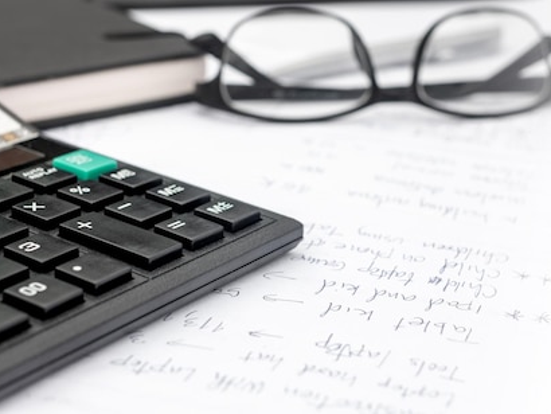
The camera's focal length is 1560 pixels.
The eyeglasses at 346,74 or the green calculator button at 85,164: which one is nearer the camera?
The green calculator button.

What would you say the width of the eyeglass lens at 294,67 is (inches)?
Roughly 2.1 inches.

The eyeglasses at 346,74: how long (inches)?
Roughly 5.1 inches.

